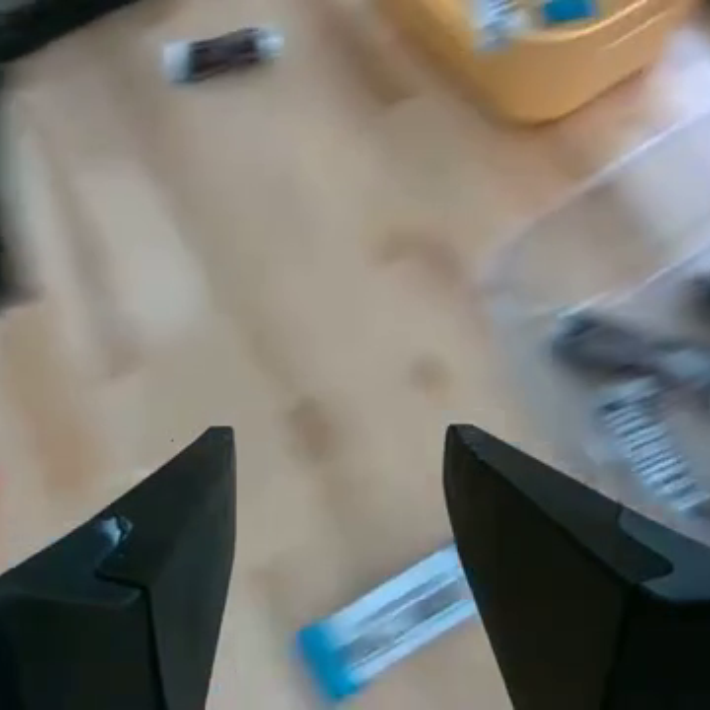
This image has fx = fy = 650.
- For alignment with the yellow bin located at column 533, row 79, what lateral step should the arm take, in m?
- Right 0.113 m
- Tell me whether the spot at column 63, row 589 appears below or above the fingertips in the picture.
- Below
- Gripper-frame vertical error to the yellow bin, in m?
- Up 0.072 m
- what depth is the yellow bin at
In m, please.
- ~0.340 m
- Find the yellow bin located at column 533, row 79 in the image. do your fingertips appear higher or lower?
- Lower
